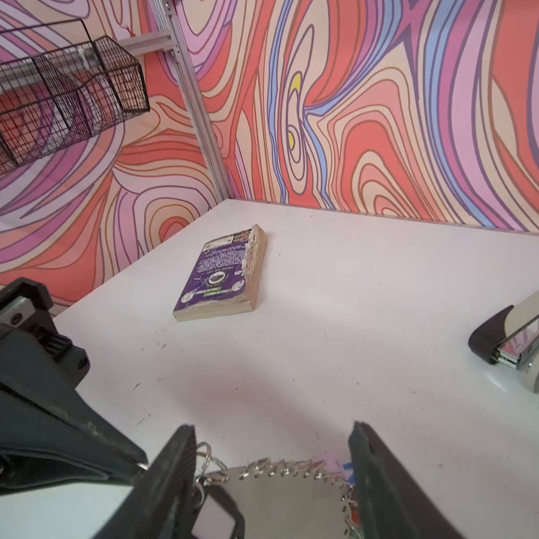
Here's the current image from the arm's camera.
Prompt: Suppose a laser rangefinder on the camera measures both. Which reflection returns sooner, the stapler or the book?
Response: the stapler

Prompt: Reading the objects left to right like words in a sentence, does the stapler come after or before the book?
Response: after

Prompt: Compared with the book, does the stapler need the focus ring turned more toward minimum focus?
Response: yes

Prompt: In a left-right mirrored copy of this photo, which side shows the stapler, right or left?
Response: left

